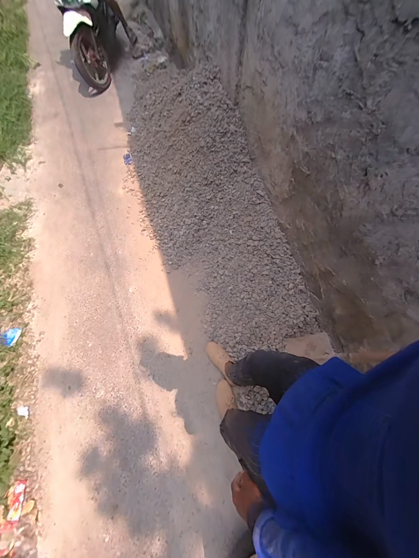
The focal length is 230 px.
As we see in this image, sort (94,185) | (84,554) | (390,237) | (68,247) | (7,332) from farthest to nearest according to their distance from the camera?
(94,185)
(68,247)
(7,332)
(84,554)
(390,237)

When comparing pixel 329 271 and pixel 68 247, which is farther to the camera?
pixel 68 247

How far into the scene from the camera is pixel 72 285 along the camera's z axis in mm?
1627

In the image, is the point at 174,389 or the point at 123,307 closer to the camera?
the point at 174,389

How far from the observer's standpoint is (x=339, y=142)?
811 millimetres

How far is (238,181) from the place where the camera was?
161.1cm

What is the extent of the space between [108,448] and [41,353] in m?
0.720

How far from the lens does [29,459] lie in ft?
4.027

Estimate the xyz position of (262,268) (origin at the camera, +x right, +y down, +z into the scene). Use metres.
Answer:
(0.329, -0.065, 1.430)

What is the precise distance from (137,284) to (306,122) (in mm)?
1302

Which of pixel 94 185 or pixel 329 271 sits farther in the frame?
pixel 94 185

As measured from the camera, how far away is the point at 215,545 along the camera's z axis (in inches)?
41.47

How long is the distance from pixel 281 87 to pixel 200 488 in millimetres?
1964

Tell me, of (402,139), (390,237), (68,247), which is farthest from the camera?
(68,247)

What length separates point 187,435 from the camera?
4.026 ft

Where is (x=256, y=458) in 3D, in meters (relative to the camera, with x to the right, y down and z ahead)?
(0.103, 0.391, 0.503)

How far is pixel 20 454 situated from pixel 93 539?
1.845 feet

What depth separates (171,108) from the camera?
207.7 centimetres

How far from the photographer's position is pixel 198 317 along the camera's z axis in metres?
1.507

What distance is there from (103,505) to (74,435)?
0.358m

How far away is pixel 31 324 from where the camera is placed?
154.3 centimetres

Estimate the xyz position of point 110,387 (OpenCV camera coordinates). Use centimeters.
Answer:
(-56.8, 62.3, 132.3)

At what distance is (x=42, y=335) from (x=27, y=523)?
3.023 ft
